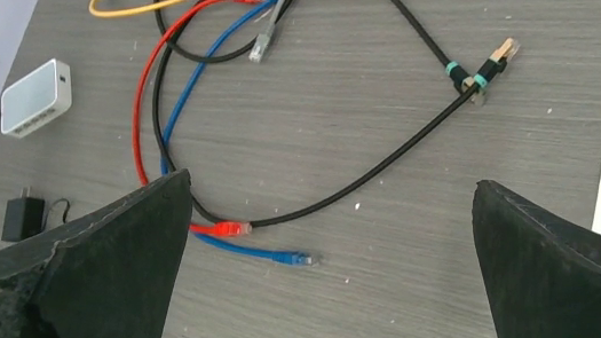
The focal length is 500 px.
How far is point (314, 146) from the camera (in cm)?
46.3
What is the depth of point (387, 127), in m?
0.437
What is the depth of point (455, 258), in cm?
38.1
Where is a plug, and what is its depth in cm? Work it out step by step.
Pixel: (24, 219)
Opposite edges: (5, 213), (43, 219)
Size in the image = √((43 − 5)² + (219 − 213)²) = 38 px
Physical size ≈ 4.3 cm
Distance = focal length × physical size / size in the image = 500 × 4.3 / 38 = 56.6 cm
